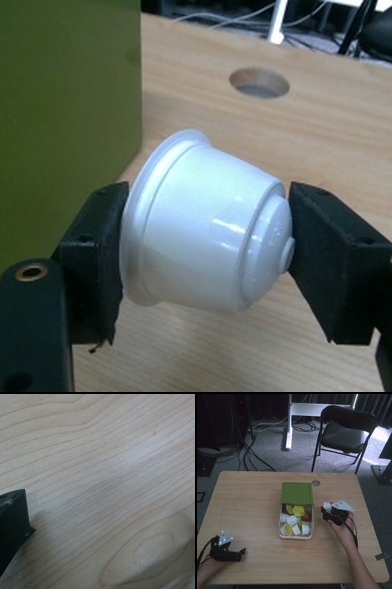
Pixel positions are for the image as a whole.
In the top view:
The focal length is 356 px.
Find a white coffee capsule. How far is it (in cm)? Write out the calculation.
Pixel: (206, 234)
Endpoints: (125, 213), (291, 227)
Span in pixels = sqrt((291 - 125)^2 + (227 - 213)^2) = 167 px
Real span: about 4.3 cm
Depth = focal length * real span / span in pixels = 356 * 4.3 / 167 = 9.2 cm
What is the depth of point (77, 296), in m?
0.07
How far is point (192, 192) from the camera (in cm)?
8.8
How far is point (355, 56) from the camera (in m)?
1.02
